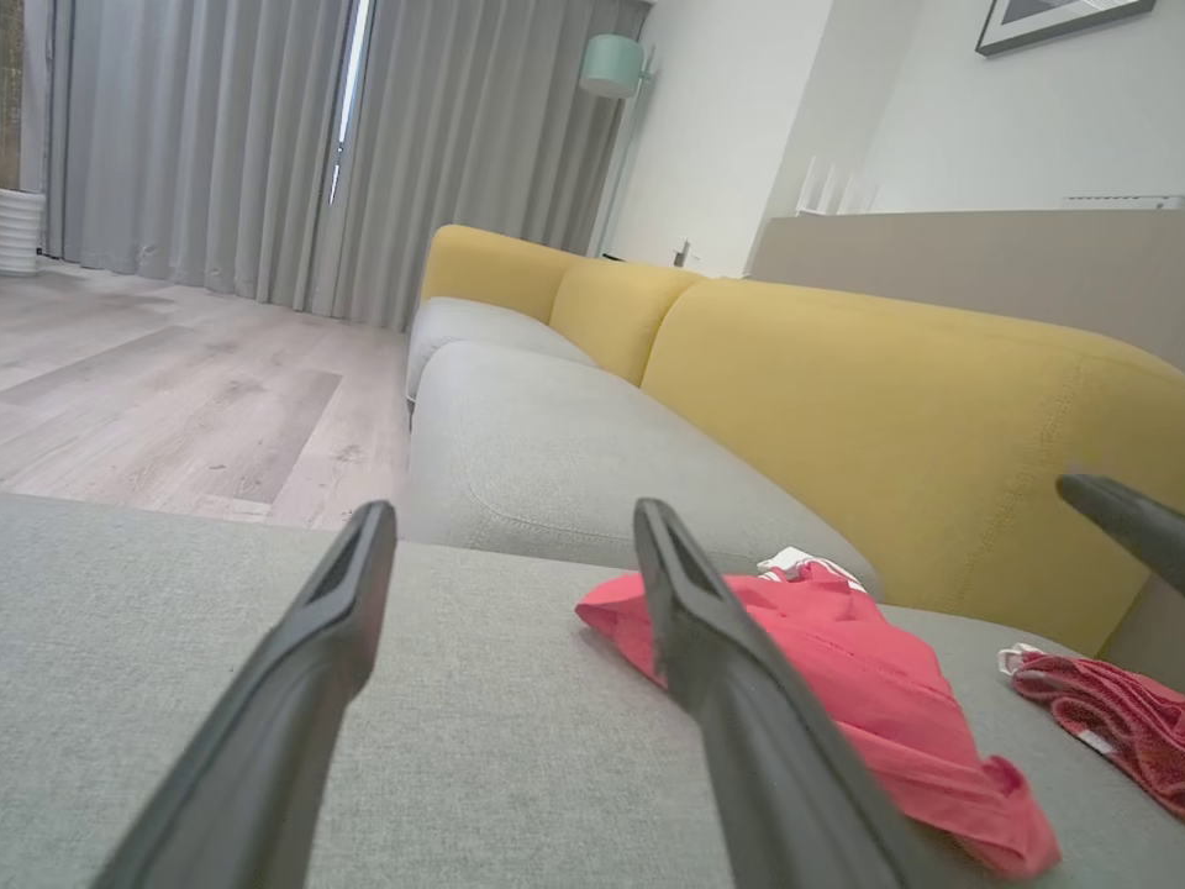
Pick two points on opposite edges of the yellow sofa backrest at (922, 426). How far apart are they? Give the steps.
True span ≈ 40.2 cm
Opposite edges: (883, 583), (953, 309)
Apparent span = √((953 − 883)² + (583 − 309)²) = 283 px
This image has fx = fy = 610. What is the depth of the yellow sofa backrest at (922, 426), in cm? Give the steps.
Distance from the camera = focal length × true span ÷ apparent span = 610 × 40.2 ÷ 283 = 86.7 cm
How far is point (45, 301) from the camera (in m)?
2.272
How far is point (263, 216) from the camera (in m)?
3.254
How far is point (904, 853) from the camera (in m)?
0.069
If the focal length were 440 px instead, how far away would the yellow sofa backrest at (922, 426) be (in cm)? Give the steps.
Distance from the camera = focal length × true span ÷ apparent span = 440 × 40.2 ÷ 283 = 62.5 cm
